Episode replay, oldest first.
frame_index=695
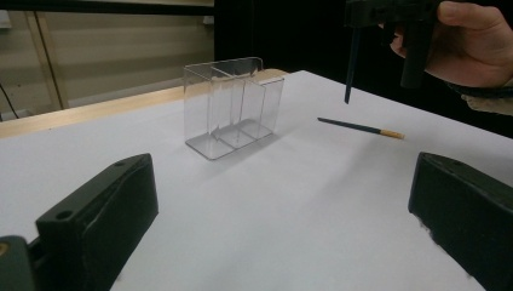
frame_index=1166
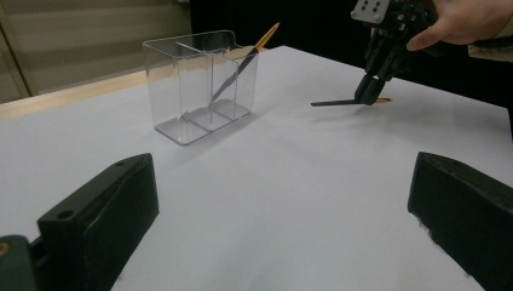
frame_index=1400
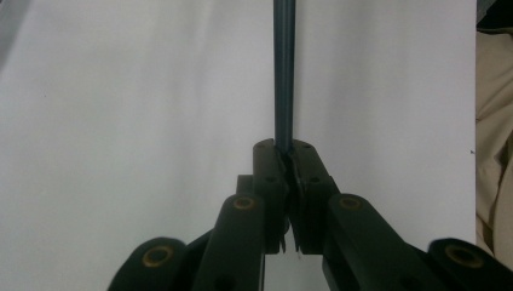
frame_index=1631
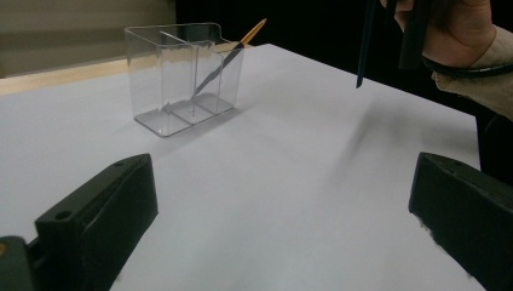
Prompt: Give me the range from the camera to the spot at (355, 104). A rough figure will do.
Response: The spot at (355, 104) lies at roughly 465 millimeters from the camera.

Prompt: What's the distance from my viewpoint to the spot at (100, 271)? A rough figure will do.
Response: Measured from the camera, the spot at (100, 271) is 61 millimeters away.

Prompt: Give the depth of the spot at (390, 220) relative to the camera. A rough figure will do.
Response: The camera is separated from the spot at (390, 220) by 248 millimeters.

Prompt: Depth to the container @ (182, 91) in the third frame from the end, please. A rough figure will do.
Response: The container @ (182, 91) in the third frame from the end appears at a camera distance of 261 millimeters.

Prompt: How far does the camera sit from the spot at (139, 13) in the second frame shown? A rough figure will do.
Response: Relative to the camera, the spot at (139, 13) in the second frame shown sits at a depth of 1457 millimeters.

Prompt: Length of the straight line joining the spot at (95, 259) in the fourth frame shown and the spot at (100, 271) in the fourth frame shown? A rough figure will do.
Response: The segment joining the spot at (95, 259) in the fourth frame shown and the spot at (100, 271) in the fourth frame shown has a length of 4 millimeters.

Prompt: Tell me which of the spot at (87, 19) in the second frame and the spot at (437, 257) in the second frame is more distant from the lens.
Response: Of the spot at (87, 19) in the second frame and the spot at (437, 257) in the second frame, the more distant from the viewpoint is the spot at (87, 19) in the second frame.

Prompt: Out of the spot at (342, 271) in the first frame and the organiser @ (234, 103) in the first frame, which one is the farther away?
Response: Of the spot at (342, 271) in the first frame and the organiser @ (234, 103) in the first frame, the one farther from the camera is the organiser @ (234, 103) in the first frame.

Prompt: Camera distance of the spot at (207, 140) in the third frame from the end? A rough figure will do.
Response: The spot at (207, 140) in the third frame from the end lies at roughly 310 millimeters from the camera.

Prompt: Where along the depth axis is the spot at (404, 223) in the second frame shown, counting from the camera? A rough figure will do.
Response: Relative to the camera, the spot at (404, 223) in the second frame shown sits at a depth of 235 millimeters.

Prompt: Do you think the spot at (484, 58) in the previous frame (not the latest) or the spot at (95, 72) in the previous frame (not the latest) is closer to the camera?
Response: From the camera's viewpoint, the closer of the spot at (484, 58) in the previous frame (not the latest) and the spot at (95, 72) in the previous frame (not the latest) is the spot at (95, 72) in the previous frame (not the latest).

